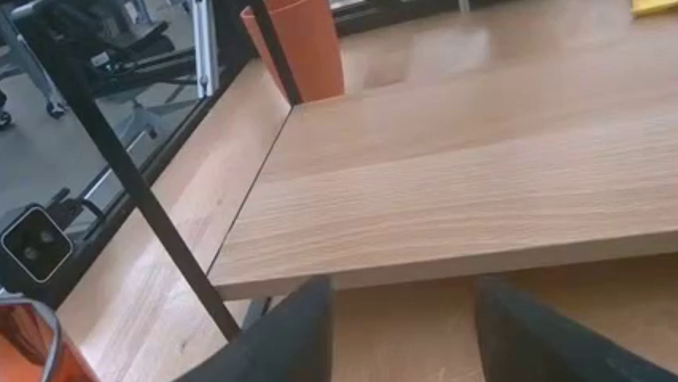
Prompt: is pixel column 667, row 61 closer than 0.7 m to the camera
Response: Yes

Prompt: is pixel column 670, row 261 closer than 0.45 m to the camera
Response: Yes

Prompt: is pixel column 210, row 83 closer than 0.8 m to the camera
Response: Yes

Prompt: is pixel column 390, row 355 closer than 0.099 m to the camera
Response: No

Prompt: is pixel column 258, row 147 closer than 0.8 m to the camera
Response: Yes

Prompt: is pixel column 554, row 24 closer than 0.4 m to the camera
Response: No

